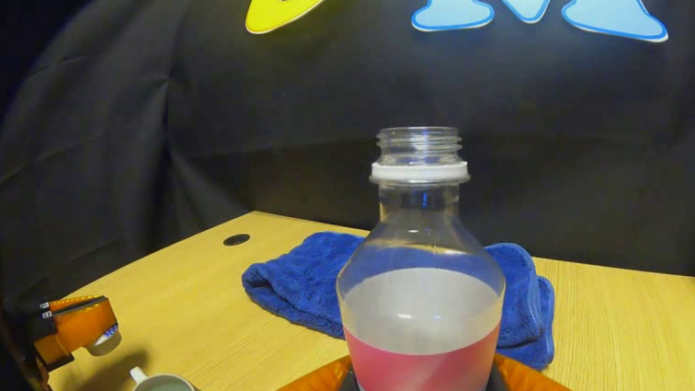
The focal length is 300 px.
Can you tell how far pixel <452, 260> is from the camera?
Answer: 7.8 cm
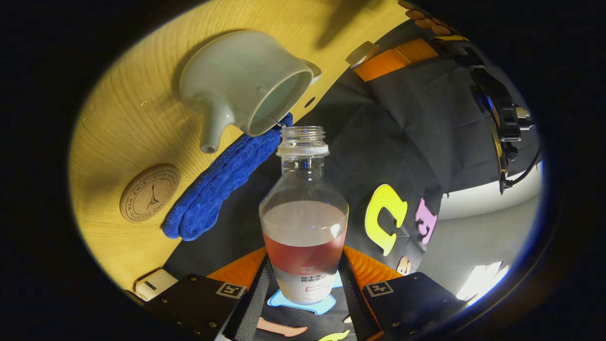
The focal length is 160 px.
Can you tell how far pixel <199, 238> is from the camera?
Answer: 35.7 cm
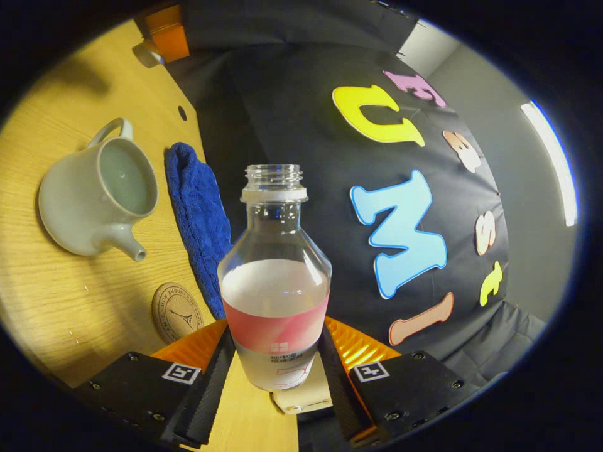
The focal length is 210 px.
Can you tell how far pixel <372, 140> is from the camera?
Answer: 58.5 cm
